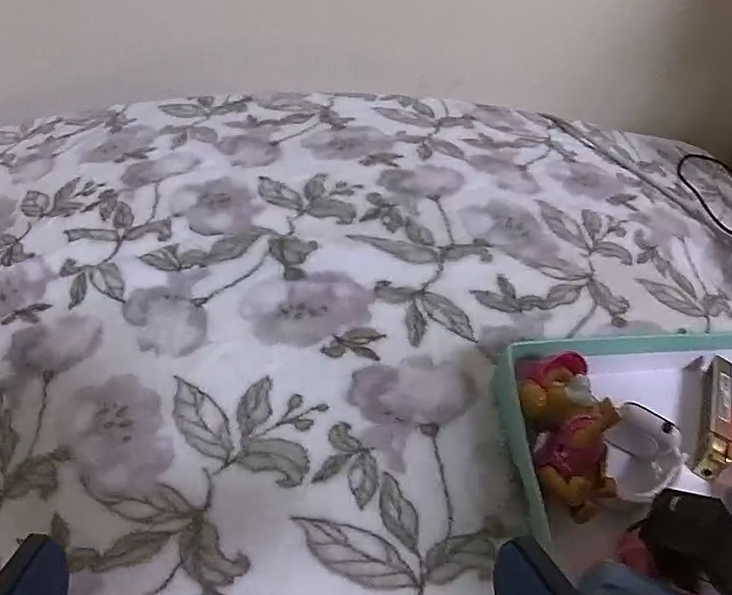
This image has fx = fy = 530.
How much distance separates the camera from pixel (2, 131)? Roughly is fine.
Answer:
0.47 m from the camera.
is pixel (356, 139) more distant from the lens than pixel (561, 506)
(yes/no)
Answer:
Yes
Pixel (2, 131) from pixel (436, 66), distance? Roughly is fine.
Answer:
It comes to 0.48 m.
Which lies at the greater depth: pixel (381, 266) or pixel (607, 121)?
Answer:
It's pixel (607, 121).
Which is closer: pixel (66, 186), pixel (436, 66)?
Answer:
That's pixel (66, 186).
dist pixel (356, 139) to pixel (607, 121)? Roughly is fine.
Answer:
Best guess: 0.31 m.
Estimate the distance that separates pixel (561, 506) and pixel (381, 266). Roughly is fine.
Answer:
Looks like 0.18 m.
